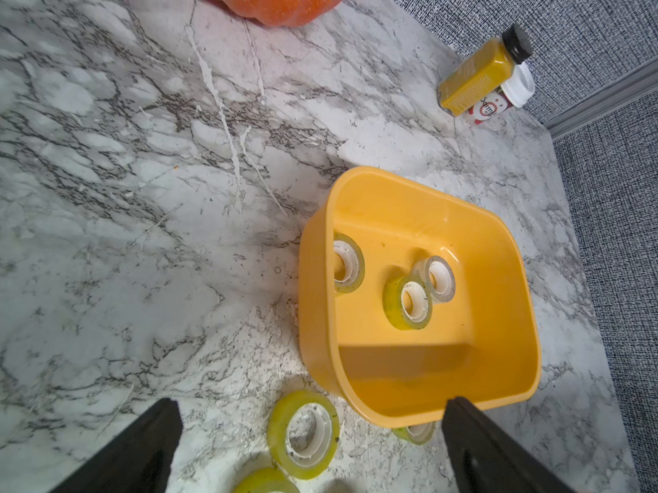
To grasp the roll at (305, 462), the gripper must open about 5 centimeters.
